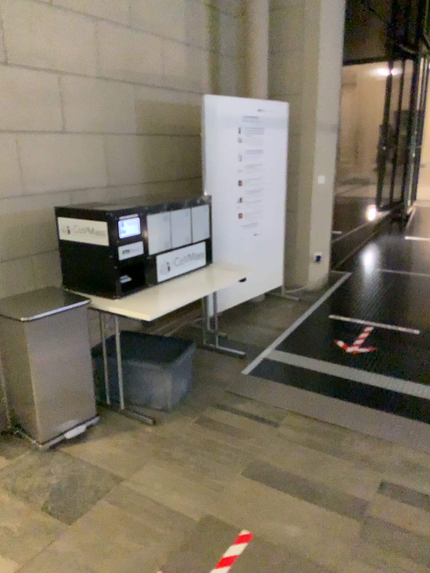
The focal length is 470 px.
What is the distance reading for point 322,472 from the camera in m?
2.29

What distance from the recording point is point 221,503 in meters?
2.09

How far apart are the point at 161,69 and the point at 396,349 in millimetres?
3009

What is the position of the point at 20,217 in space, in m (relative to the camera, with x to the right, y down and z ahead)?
(-1.26, -0.41, 3.03)

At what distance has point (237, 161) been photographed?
405 cm

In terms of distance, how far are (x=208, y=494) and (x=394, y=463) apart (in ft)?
3.13

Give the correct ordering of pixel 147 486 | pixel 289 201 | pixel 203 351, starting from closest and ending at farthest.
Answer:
pixel 147 486 < pixel 203 351 < pixel 289 201

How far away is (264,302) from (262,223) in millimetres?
832

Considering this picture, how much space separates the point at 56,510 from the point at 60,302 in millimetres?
1423

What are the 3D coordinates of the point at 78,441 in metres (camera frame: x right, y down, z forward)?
(-0.75, 0.89, 2.58)

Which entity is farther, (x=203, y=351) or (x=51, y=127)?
(x=203, y=351)

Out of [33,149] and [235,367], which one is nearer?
[33,149]

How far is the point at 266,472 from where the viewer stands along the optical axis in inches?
90.3

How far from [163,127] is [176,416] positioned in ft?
8.47

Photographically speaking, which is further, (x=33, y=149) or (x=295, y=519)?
(x=33, y=149)

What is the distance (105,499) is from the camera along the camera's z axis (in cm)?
213

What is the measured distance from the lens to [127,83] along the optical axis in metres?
3.71

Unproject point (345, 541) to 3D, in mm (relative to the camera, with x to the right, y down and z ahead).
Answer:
(531, 1061, 1894)

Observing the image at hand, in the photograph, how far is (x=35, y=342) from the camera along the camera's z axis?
2.39 metres

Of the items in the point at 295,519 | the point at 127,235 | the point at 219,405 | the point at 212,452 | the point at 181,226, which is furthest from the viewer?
the point at 181,226

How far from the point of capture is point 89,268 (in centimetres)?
277

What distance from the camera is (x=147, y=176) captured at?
13.3 feet

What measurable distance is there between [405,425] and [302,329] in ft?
4.53
